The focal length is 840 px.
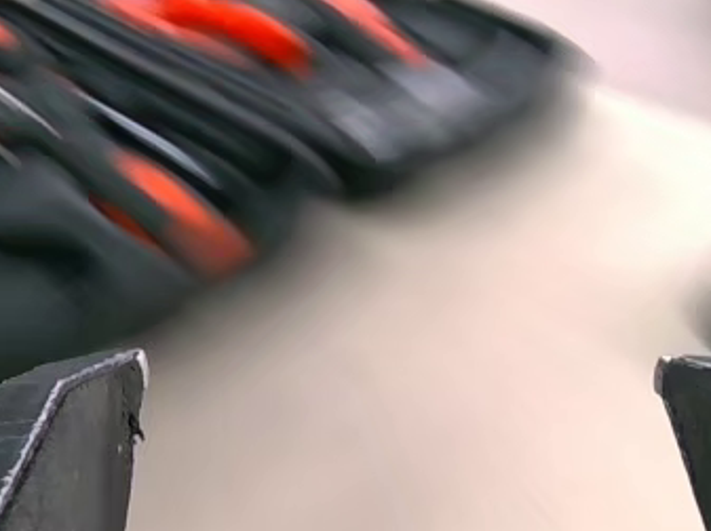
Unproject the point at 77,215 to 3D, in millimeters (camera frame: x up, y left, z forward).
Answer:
(15, 83, 253)

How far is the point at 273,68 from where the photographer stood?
350 millimetres

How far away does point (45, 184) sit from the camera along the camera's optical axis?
26.7 cm

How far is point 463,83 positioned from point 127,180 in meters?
0.144

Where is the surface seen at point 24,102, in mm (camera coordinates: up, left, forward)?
(60, 122, 314)

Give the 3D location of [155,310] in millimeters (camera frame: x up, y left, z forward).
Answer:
(-12, 53, 222)

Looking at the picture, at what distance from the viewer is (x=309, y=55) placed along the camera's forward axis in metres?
0.353

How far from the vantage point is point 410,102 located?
325 mm

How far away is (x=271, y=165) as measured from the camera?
0.943 ft

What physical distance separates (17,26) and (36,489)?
347 millimetres

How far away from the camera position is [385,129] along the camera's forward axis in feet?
1.002

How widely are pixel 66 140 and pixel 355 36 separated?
13.5 centimetres

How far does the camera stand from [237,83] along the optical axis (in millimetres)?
324

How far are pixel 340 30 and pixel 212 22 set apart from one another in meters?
0.056

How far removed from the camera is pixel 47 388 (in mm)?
76

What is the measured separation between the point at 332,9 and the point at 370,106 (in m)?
0.087

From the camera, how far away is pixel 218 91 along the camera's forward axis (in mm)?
319
